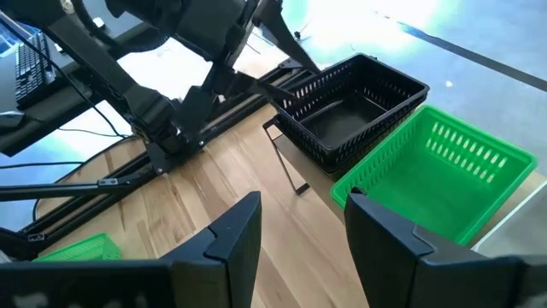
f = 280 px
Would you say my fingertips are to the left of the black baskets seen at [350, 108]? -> yes
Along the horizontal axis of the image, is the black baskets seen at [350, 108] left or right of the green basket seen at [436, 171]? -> left
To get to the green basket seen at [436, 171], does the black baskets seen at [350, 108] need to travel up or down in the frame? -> down
